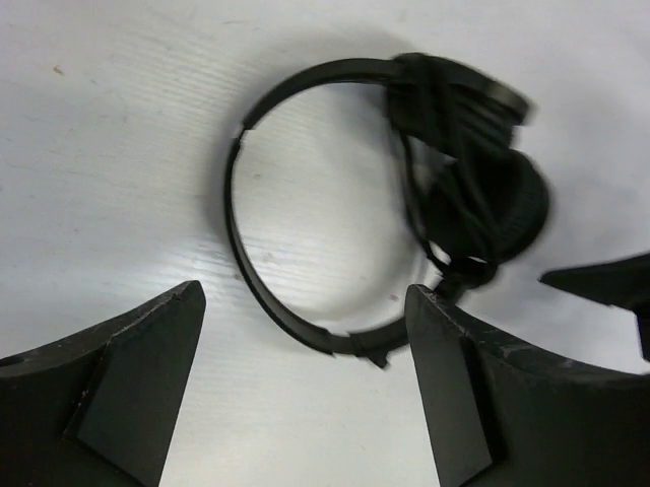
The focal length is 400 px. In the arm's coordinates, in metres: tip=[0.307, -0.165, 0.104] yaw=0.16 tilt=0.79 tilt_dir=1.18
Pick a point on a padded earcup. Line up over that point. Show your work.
Padded earcup: at (515, 190)
Where the gripper would land: (242, 249)
Gap right in the image ≈ 0.133 m
Gap up in the image ≈ 0.031 m
Image right, in the arm's axes = (cos(yaw), sin(yaw)) = (cos(0.16), sin(0.16)) = (0.987, 0.159)
Image up, in the arm's axes = (-sin(yaw), cos(yaw)) = (-0.159, 0.987)
Move = gap right × image right + gap up × image up = 0.133 × (0.987, 0.159) + 0.031 × (-0.159, 0.987) = (0.126, 0.052) m
Goal = tip + move = (0.307, -0.165) + (0.126, 0.052) = (0.433, -0.113) m
Distance to move = √(0.126² + 0.052²) = 0.136 m
Lined up before the move (within 0.02 m)? 0.136 ≥ 0.02, so no
